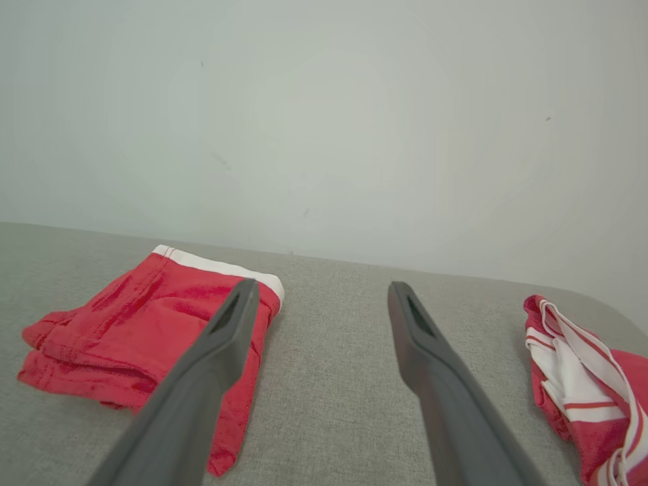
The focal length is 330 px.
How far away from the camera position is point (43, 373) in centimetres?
19.3

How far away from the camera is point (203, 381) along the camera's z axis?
7.1cm

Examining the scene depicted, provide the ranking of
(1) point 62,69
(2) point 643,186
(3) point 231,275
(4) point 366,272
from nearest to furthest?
(3) point 231,275
(4) point 366,272
(2) point 643,186
(1) point 62,69

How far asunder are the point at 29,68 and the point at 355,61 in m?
0.625

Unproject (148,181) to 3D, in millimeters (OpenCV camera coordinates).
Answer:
(-353, -124, 670)

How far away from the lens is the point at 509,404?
0.250m

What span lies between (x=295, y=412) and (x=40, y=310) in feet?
0.872

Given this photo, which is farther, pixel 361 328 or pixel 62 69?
pixel 62 69

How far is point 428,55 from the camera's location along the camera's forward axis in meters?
0.492

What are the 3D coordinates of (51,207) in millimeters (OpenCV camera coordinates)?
(-621, -81, 750)

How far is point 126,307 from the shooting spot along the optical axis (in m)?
0.254

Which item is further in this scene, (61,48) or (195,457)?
(61,48)

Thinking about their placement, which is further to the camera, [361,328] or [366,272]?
[366,272]

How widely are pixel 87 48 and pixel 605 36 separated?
825mm

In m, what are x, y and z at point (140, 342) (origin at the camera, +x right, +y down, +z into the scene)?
(-0.120, 0.065, 0.219)

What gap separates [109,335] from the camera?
223 mm

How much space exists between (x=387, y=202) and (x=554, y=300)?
0.294 meters

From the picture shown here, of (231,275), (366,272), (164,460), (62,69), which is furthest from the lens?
(62,69)

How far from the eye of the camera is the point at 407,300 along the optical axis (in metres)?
0.097

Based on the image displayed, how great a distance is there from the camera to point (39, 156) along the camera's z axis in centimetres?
69.8

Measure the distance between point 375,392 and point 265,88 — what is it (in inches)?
19.59

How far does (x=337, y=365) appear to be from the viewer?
271mm

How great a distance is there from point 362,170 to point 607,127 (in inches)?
14.75
